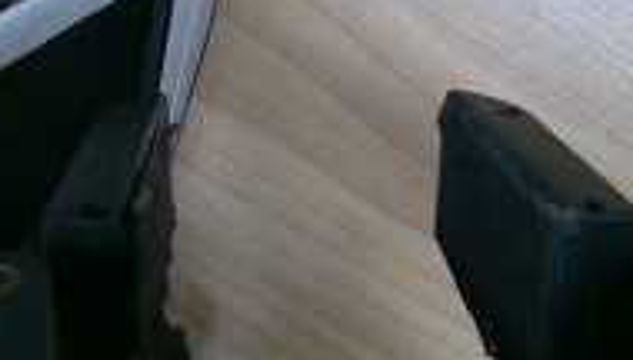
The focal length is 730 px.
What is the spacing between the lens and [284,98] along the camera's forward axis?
161 millimetres

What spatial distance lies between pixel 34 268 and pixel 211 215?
0.310 ft

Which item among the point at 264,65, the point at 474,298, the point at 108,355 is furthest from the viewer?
the point at 264,65

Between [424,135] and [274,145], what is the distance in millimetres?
33

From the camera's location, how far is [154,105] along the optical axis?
0.349 ft

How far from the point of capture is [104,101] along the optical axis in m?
0.12

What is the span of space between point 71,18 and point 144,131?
21 millimetres

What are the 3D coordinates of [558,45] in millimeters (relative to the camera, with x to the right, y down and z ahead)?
(53, -30, 163)

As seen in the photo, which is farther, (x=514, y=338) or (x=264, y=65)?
(x=264, y=65)

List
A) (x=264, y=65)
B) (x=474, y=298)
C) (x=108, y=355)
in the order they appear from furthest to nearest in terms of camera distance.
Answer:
(x=264, y=65)
(x=474, y=298)
(x=108, y=355)

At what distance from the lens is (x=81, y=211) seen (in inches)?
2.84

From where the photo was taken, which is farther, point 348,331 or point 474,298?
point 348,331

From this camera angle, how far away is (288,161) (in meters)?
0.16

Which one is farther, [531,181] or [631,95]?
[631,95]

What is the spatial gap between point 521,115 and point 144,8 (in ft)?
0.22

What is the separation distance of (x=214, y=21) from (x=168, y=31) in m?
0.03

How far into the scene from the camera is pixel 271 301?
166mm

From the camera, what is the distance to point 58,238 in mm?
69

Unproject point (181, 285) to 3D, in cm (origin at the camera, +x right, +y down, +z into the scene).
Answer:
(-3.1, 2.3, 16.5)

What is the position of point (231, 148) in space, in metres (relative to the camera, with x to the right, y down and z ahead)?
(-0.019, -0.007, 0.162)

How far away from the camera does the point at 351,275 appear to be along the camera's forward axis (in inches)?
6.55

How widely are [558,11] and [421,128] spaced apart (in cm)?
3.9

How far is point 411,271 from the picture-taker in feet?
0.55
